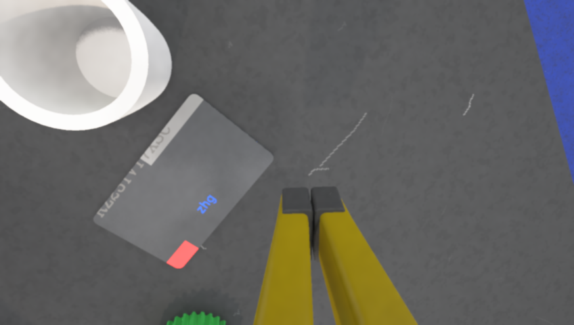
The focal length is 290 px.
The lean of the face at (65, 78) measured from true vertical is 3°.
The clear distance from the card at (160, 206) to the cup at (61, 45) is 1.1cm.
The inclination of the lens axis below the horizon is 70°.
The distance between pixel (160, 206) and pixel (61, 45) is 8.4cm.
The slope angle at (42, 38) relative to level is 88°.
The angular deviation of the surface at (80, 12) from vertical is 3°.
